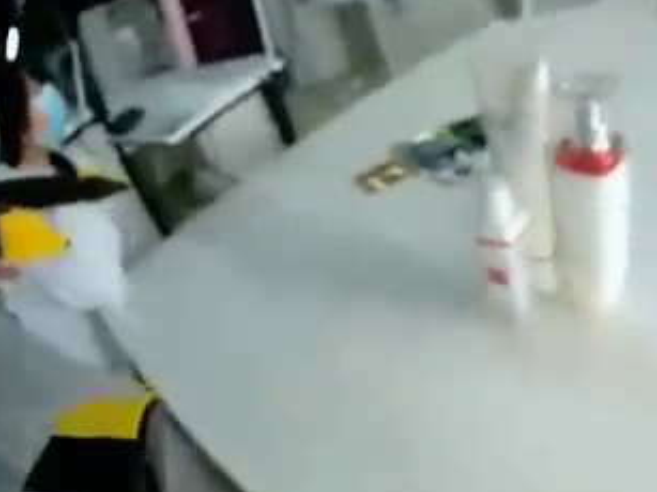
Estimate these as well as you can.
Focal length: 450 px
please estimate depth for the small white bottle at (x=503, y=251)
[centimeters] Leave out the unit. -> 26.5
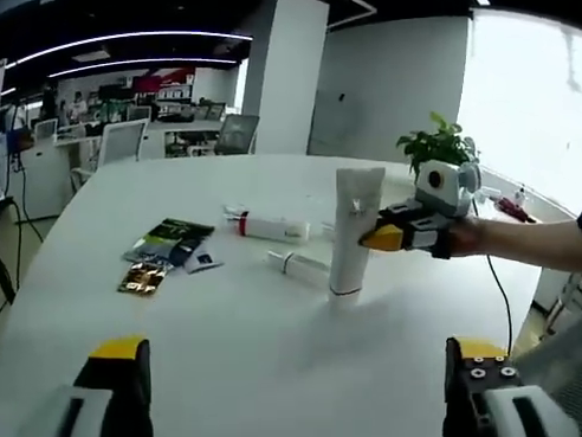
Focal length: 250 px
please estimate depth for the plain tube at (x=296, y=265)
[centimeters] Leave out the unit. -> 36.5
